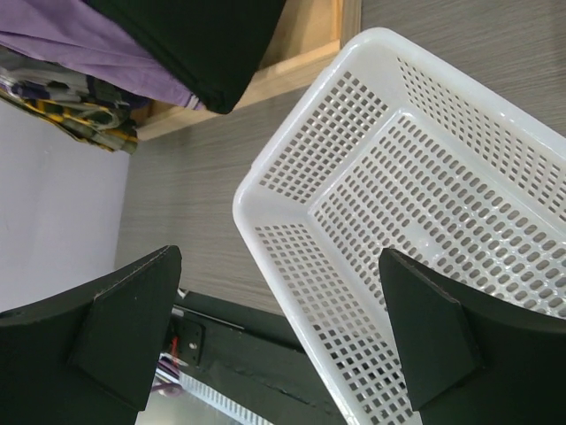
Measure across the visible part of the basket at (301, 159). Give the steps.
Physical size ≈ 26.7 cm
Edge pixels: (281, 308), (537, 120)
Size in pixels = √((537 - 281)² + (308 - 120)²) = 318 px
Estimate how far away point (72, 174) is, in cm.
78.5
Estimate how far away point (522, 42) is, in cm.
34.4
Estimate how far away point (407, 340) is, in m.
0.113
